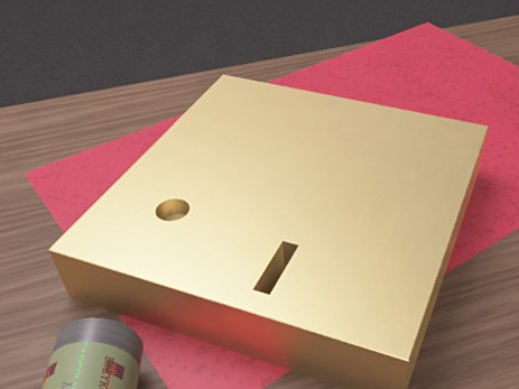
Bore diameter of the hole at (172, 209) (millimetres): 21
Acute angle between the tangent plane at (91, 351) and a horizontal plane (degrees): 13
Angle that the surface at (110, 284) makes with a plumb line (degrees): 0
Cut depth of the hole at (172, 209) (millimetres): 12
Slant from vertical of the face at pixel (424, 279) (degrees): 90
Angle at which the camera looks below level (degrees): 39
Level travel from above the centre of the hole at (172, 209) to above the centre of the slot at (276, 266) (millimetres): 82
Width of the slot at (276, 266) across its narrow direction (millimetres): 10
